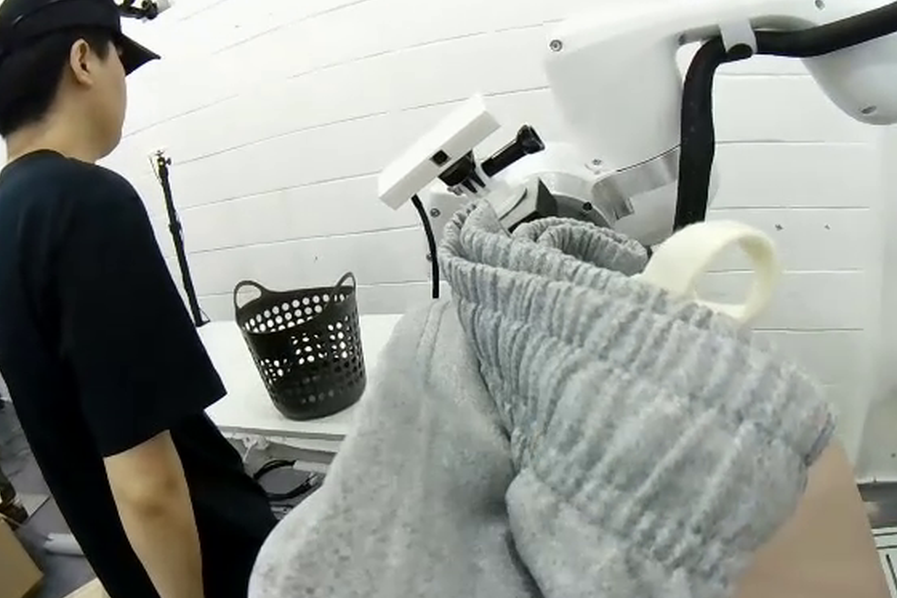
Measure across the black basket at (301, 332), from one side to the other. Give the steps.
Actual span ≈ 19.8 cm
Opposite edges: (252, 352), (361, 341)
Apparent span = √((361 - 252)² + (352 - 341)²) = 110 px
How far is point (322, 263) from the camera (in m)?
1.99
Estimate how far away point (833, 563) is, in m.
0.54
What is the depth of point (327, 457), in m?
2.17
